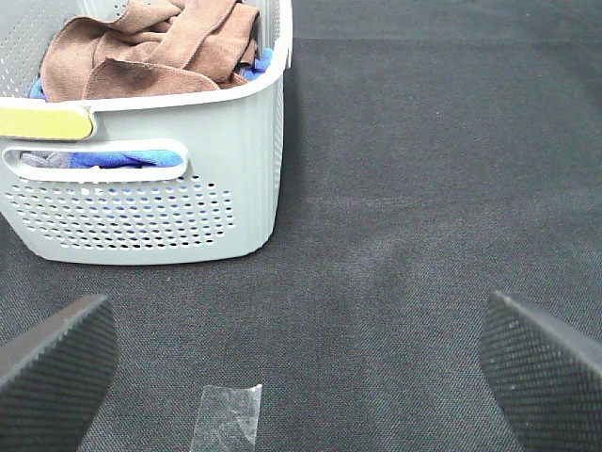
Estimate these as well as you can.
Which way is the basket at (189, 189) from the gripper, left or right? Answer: Left.
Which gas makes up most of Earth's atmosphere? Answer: Nitrogen
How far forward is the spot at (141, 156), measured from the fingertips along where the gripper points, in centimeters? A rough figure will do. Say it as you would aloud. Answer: Twenty-three centimetres.
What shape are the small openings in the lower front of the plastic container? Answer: They are small and rounded.
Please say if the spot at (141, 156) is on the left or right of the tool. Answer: Left.
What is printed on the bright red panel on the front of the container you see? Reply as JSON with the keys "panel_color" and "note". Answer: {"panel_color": "yellow", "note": "The panel is yellow, not red, and no print can be made out on it."}
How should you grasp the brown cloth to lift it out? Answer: Pinch a loose fold and lift gently.
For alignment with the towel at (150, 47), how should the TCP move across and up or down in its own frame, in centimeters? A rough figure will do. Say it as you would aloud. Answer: Fifteen centimetres left, then five centimetres up.
